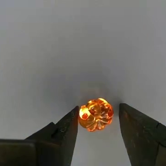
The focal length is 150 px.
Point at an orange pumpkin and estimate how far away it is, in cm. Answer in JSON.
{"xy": [95, 114], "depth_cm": 10.4}
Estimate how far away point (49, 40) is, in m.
0.095
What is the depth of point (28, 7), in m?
0.089
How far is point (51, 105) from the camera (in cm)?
10.6
